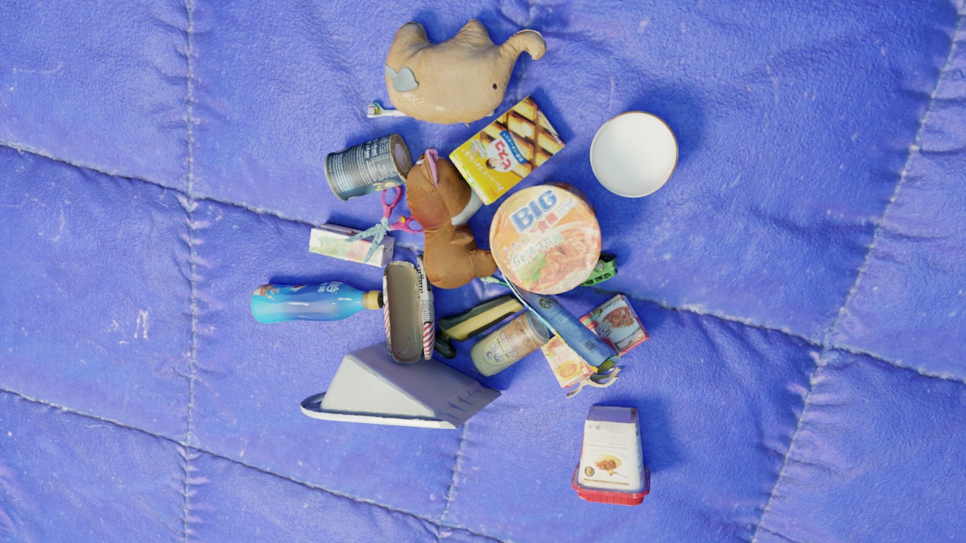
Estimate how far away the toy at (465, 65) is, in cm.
94.1
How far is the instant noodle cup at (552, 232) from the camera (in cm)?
96.8
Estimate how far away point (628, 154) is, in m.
0.90
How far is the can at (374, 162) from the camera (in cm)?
102.1
